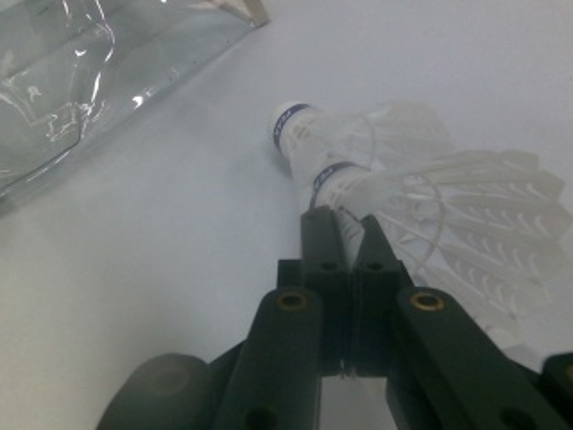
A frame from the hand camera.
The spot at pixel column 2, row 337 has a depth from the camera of seventeen centimetres.
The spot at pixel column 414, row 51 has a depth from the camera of twenty-one centimetres.
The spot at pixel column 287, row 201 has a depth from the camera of seventeen centimetres.
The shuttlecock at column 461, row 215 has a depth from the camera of twelve centimetres.
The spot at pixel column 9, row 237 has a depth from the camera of nineteen centimetres.
